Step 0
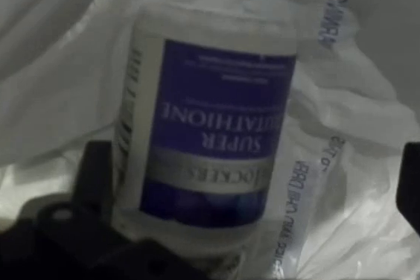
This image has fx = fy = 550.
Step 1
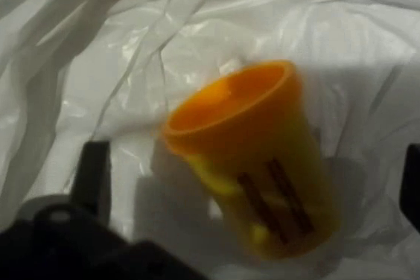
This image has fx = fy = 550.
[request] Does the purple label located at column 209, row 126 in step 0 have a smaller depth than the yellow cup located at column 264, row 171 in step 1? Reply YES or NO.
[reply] YES
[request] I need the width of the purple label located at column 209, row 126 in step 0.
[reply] 36 mm
